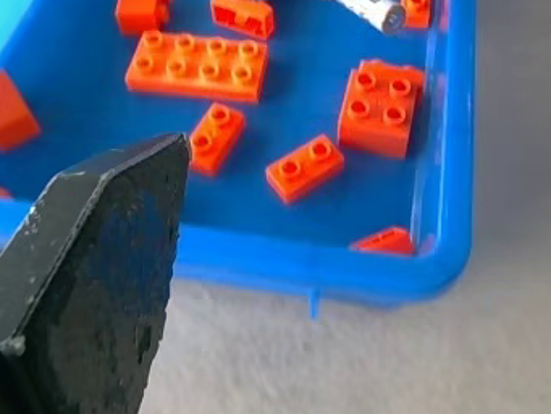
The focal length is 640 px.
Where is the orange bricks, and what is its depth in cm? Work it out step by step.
Pixel: (197, 63)
Opposite edges: (131, 60), (265, 72)
Size in pixels = sqrt((265 - 131)**2 + (72 - 60)**2) = 135 px
True size ~ 5.9 cm
Depth = focal length * true size / size in pixels = 640 * 5.9 / 135 = 28.0 cm
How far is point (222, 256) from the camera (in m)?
0.186
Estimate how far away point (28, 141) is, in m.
0.268
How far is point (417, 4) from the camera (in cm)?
30.8
